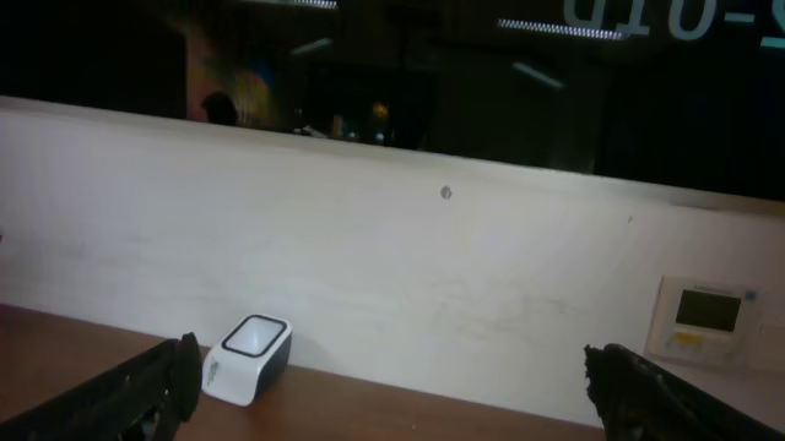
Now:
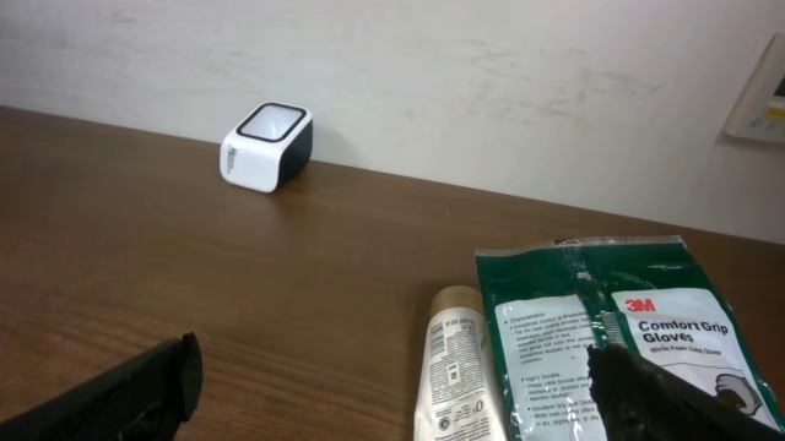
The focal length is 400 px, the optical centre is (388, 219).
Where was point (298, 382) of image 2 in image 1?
out of view
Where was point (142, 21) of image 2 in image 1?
[152, 239]
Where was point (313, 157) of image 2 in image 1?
[289, 362]
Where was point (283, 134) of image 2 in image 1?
[265, 348]
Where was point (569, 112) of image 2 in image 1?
[517, 329]
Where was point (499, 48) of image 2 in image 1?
[454, 276]
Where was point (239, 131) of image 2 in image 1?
[224, 345]
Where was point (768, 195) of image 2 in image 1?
hidden
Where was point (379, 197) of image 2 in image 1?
[349, 410]
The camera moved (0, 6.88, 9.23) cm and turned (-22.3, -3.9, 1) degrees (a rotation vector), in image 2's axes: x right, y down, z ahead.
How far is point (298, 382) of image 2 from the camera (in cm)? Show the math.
Same point in image 1: out of view, so can't triangulate
Depth by eye ≈ 28.4 cm
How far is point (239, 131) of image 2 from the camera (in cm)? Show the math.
Same point in image 1: (224, 345)
Lens distortion: small
With the camera's turn undone = (224, 345) rotated by (22.3, 3.9, -1) degrees = (262, 187)
Parallax in y = 187 - 131 = 56 px
Pixels from centre = 187 - 219 = -32 px
Depth = (focal length × move down - pixels from centre × move ahead) / parallax = (400 × 6.88 - (-32) × 9.23) / 56 = (2752 - (-295.36)) / 56 = 3047.36 / 56 = 54.4 cm
